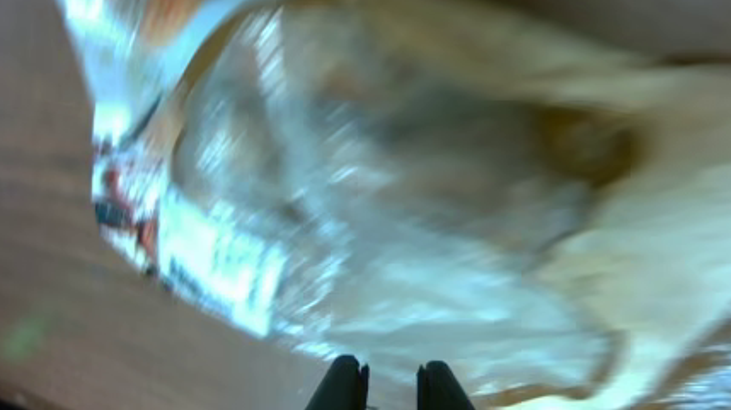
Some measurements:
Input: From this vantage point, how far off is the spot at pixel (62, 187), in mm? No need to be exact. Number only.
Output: 205
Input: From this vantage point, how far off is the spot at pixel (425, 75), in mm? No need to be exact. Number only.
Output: 126
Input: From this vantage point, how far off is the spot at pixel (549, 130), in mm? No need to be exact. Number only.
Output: 128
